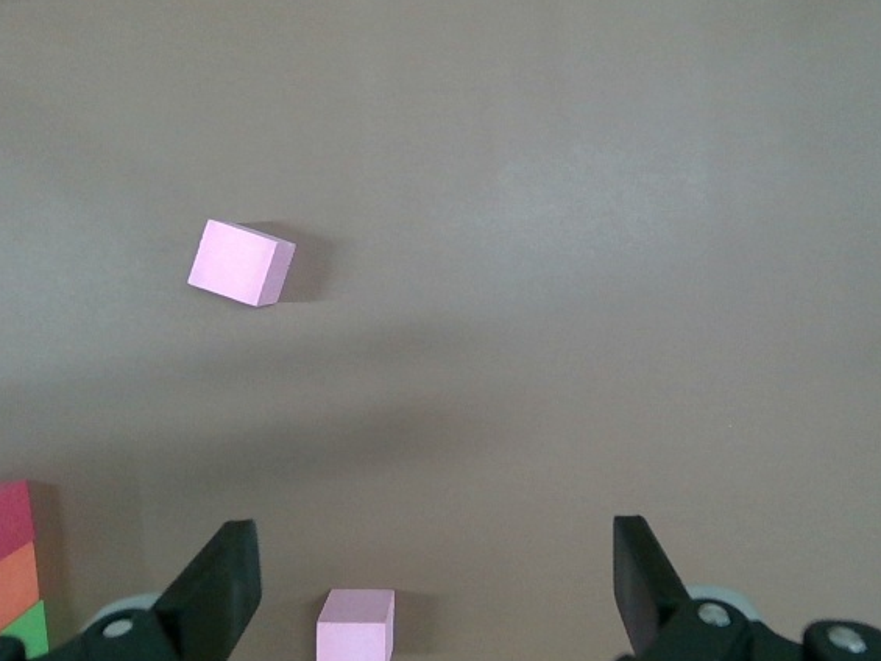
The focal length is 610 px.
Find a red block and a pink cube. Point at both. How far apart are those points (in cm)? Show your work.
Red block: pixel (3, 526), depth ≈ 55.5 cm
Pink cube: pixel (244, 264), depth ≈ 51.5 cm
Offset across the image ≈ 33.9 cm
Depth offset = 55.5 − 51.5 = 4.0 cm
Straight-line distance = √(offset across the image² + depth offset²) = √(33.9² + 4.0²) = 34.1 cm
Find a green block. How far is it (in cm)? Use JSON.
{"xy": [28, 622], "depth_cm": 57.5}
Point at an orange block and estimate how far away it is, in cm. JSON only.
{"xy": [3, 585], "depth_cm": 54.9}
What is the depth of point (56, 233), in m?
0.57
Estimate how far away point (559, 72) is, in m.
0.56
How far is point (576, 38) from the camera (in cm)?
56.2
